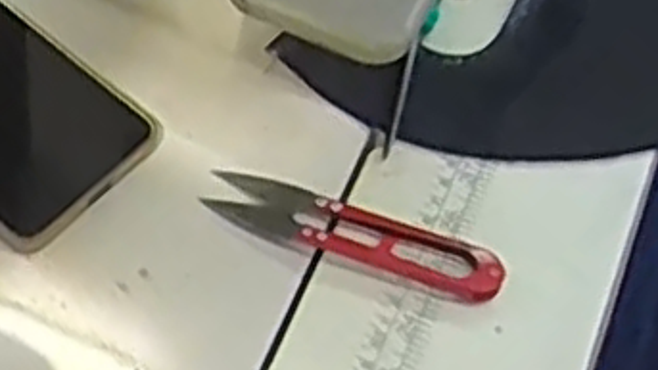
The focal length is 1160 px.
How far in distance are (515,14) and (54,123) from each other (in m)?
0.254

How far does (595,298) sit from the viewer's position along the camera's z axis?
0.442 meters

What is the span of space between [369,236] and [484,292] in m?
0.049

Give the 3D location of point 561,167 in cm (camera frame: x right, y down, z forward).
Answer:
(9.3, -0.7, 47.7)

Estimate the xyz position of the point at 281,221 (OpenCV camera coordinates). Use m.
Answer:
(-0.019, 0.014, 0.455)

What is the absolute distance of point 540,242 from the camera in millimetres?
448

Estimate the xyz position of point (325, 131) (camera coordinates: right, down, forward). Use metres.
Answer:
(-0.002, -0.022, 0.485)

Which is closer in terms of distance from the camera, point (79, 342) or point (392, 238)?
point (79, 342)

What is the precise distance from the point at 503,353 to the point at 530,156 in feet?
0.302

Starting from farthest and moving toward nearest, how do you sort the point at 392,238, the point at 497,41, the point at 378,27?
the point at 497,41 → the point at 392,238 → the point at 378,27

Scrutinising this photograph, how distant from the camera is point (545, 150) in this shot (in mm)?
488

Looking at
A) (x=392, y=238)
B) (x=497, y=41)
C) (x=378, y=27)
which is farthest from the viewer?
(x=497, y=41)

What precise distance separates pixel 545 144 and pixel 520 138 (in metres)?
0.010

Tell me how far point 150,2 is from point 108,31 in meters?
0.021

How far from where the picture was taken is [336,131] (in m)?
0.486

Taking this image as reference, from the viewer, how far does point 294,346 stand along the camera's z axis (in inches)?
17.02

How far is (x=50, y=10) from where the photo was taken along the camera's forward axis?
0.480 meters

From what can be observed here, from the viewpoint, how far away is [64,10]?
0.482 m

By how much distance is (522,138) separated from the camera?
49.1 centimetres

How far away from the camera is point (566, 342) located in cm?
43.5

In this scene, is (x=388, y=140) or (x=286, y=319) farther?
(x=388, y=140)

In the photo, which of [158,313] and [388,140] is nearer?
[158,313]

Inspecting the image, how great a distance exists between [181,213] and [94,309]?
54 mm
